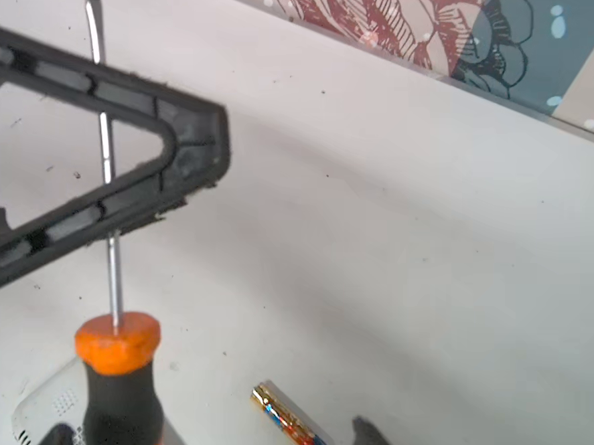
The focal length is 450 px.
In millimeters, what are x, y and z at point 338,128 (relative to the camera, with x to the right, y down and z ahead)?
(31, -73, 374)

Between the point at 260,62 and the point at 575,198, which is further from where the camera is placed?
the point at 260,62

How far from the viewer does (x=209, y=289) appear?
283mm

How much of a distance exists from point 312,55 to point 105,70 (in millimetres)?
358

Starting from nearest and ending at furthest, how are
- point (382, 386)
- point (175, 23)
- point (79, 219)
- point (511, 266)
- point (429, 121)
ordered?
point (79, 219) → point (382, 386) → point (511, 266) → point (429, 121) → point (175, 23)

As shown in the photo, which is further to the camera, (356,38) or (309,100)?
(356,38)

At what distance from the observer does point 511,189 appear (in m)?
0.36

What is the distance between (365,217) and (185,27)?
25.8 cm

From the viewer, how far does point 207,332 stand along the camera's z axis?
26.9 centimetres

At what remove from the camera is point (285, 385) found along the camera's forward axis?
0.26 meters

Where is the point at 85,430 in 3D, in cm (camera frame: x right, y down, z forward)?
(-4.8, 4.4, 9.9)

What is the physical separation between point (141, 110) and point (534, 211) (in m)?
0.32

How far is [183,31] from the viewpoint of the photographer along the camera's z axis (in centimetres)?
42.5

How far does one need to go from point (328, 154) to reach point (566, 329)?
178 mm

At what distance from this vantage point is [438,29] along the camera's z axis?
1.426 feet

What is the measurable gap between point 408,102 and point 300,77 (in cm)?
9.3

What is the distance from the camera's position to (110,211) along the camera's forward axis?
9.1 cm

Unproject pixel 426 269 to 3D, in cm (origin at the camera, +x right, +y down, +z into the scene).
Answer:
(7.9, 2.7, 31.2)

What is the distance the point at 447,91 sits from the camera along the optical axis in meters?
0.41

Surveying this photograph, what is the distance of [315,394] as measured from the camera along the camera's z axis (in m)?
0.26

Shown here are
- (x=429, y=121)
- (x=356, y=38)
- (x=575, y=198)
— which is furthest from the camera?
(x=356, y=38)

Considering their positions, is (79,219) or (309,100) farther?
(309,100)
